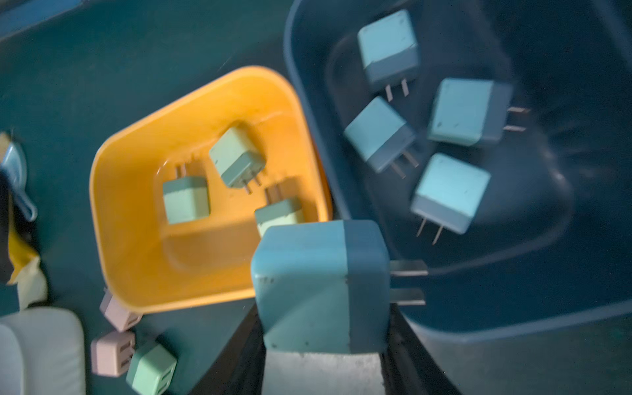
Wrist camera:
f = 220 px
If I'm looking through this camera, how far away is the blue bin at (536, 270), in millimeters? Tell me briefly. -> The blue bin at (536, 270) lies at roughly 154 millimeters from the camera.
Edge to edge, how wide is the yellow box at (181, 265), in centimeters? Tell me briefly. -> The breadth of the yellow box at (181, 265) is about 16.4 centimeters.
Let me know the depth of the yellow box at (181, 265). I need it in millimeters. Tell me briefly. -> Relative to the camera, the yellow box at (181, 265) sits at a depth of 270 millimeters.
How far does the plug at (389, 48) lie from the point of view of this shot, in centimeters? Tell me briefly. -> The distance from the camera to the plug at (389, 48) is 17.6 centimeters.
